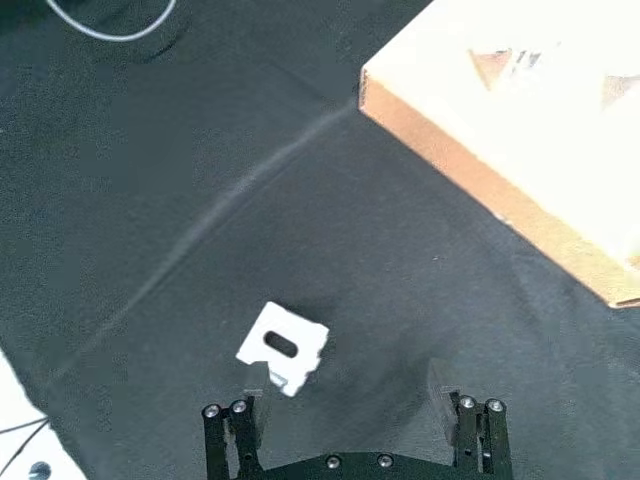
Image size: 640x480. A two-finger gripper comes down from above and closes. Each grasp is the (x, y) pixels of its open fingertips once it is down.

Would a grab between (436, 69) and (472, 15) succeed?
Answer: No

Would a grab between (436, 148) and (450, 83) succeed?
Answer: No

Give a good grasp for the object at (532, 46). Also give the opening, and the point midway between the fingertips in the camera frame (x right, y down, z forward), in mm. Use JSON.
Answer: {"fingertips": [[464, 84], [554, 56]], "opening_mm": 67, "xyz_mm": [127, -114, 260]}

